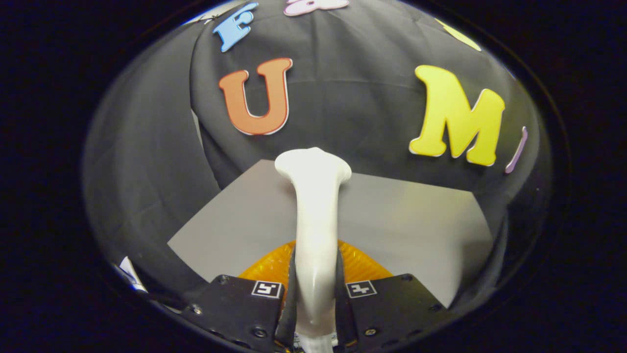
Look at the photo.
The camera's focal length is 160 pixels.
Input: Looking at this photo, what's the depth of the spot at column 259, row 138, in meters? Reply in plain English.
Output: The distance from the camera to the spot at column 259, row 138 is 0.483 m.
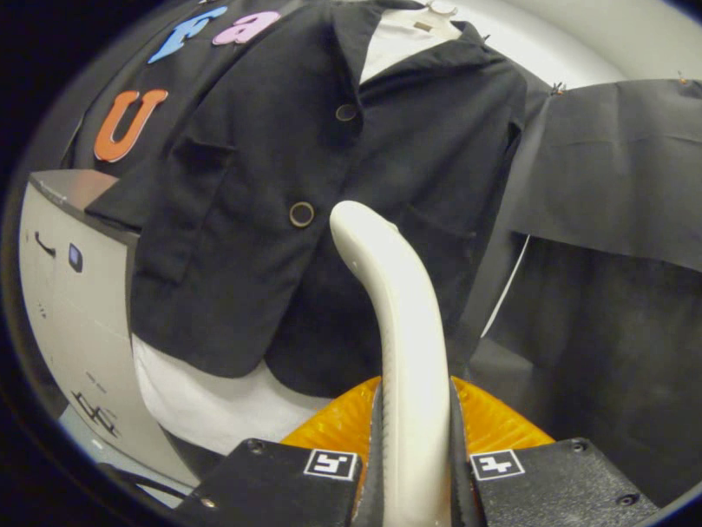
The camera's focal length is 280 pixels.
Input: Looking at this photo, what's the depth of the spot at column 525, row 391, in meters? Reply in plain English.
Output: The distance from the camera to the spot at column 525, row 391 is 0.619 m.
